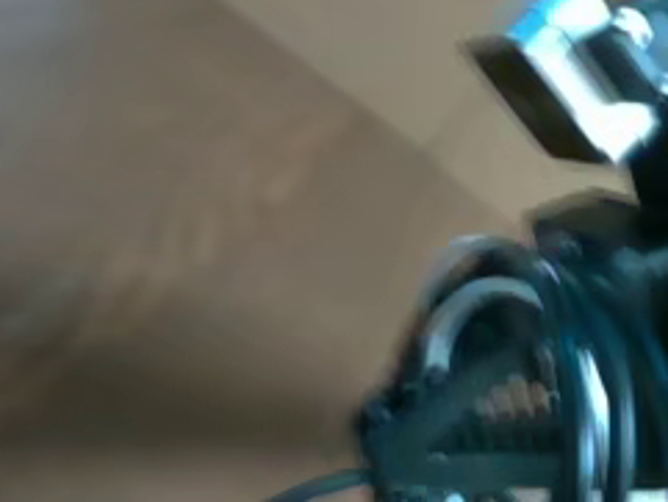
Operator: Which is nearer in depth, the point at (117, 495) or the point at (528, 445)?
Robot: the point at (528, 445)
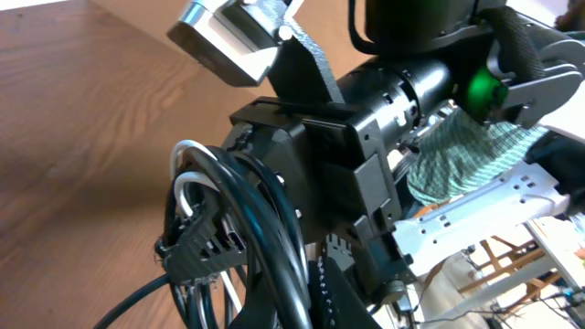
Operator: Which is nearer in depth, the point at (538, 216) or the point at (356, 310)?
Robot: the point at (356, 310)
